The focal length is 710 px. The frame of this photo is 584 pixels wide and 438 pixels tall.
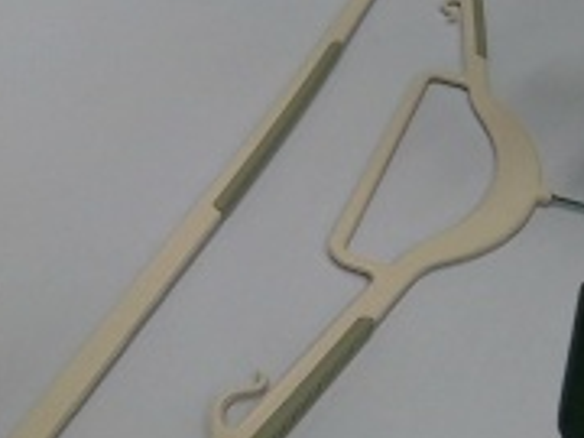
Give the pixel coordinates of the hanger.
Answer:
[274, 215]

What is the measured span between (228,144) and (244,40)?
0.310 ft

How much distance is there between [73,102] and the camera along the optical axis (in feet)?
1.127

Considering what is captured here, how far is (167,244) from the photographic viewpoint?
0.275 m

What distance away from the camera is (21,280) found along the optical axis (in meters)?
0.256

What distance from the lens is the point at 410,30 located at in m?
0.421

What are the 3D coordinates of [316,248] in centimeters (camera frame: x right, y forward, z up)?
(0.9, 28.3, -1.2)

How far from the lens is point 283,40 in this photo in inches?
15.87

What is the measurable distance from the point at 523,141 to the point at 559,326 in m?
0.111

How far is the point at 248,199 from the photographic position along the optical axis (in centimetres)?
30.2

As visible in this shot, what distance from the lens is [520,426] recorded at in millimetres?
232

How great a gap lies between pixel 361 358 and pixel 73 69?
0.223m

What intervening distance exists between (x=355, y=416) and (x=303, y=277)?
6.2 centimetres

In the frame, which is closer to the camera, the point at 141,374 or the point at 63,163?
the point at 141,374

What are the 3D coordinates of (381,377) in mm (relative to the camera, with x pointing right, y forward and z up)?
(30, 241, -54)

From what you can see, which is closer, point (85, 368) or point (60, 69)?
point (85, 368)

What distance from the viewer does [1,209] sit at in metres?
0.284

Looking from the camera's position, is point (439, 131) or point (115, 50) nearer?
point (439, 131)
